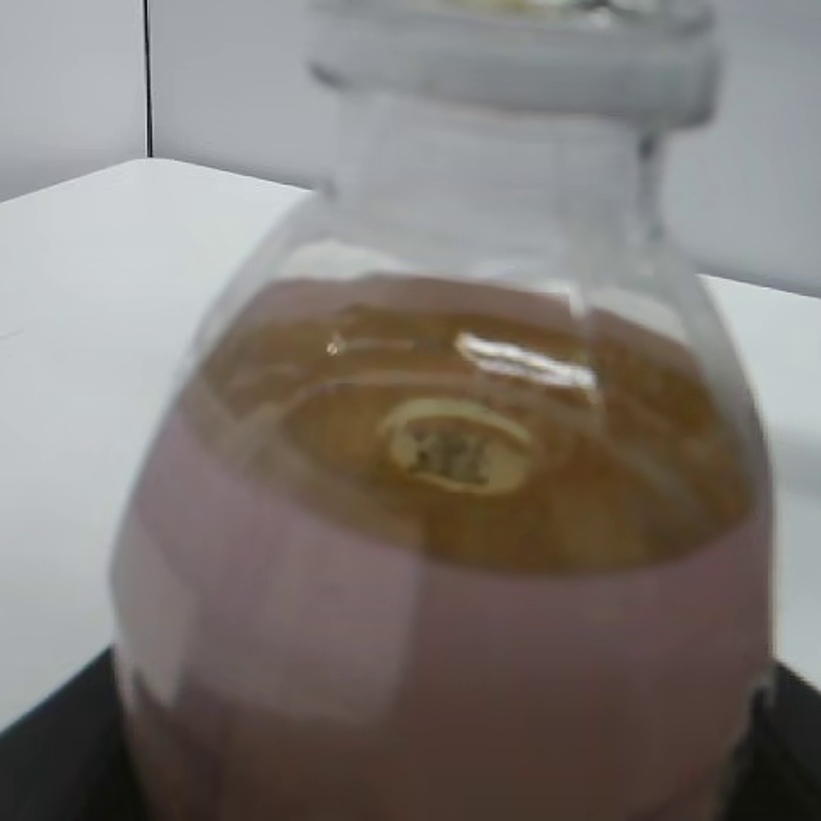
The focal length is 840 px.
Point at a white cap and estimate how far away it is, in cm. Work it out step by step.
Pixel: (630, 60)
Edge pixels: (313, 65), (717, 65)
Size in the image = 717 - 313 = 404 px
True size ~ 24.7 cm
Distance = focal length * true size / size in the image = 840 * 24.7 / 404 = 51.4 cm
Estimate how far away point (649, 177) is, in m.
0.51
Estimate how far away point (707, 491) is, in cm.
30.3
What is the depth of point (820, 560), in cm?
26.5
